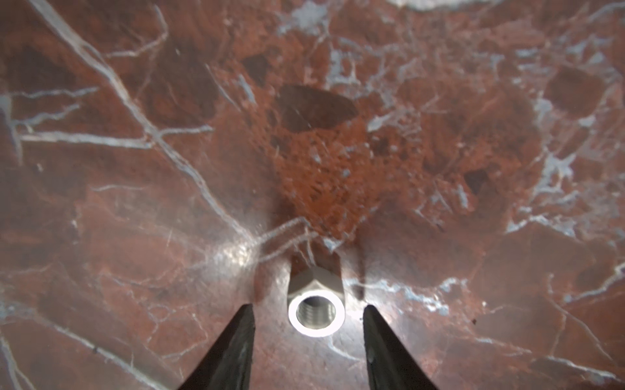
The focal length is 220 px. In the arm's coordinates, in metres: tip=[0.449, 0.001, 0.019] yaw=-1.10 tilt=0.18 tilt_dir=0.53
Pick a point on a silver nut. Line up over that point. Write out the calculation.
Silver nut: at (316, 312)
Spot straight below the gripper: (309, 321)
Error right in the picture: about 0.004 m
Error up in the picture: about 0.000 m
Picture right, in the arm's axes = (cos(yaw), sin(yaw)) = (cos(-1.10), sin(-1.10)) = (0.454, -0.891)
Picture up, in the arm's axes = (-sin(yaw), cos(yaw)) = (0.891, 0.454)
Move = error right * picture right + error up * picture up = 0.004 * (0.454, -0.891) + 0.000 * (0.891, 0.454) = (0.002, -0.004) m
Target = tip + move = (0.449, 0.001) + (0.002, -0.004) = (0.451, -0.003) m
Length of the move = sqrt(0.002^2 + (-0.004)^2) = 0.004 m
Already lined up (within 0.02 m)? 0.004 < 0.02, so yes
